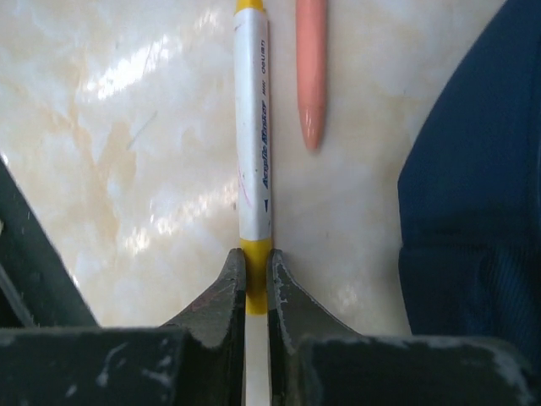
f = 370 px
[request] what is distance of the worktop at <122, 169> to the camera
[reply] About 15.3 cm
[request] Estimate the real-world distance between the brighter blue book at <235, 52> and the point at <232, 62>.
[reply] Not in frame
